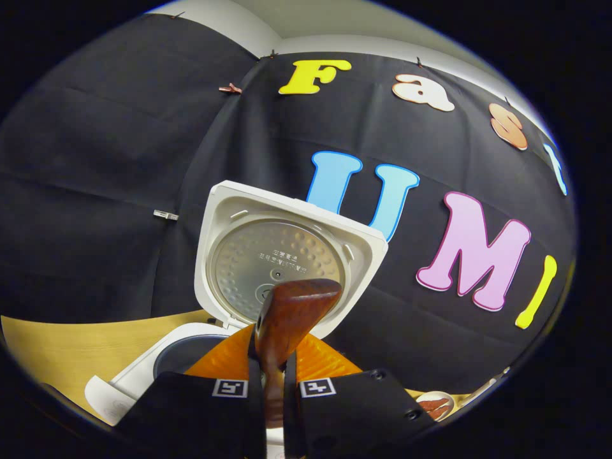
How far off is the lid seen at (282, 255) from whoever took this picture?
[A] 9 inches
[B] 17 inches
[A] 9 inches
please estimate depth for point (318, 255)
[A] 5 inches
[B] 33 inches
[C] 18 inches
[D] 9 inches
[D] 9 inches
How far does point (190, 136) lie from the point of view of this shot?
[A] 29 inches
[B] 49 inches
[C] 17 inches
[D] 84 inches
[A] 29 inches
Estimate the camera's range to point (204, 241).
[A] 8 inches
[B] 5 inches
[A] 8 inches
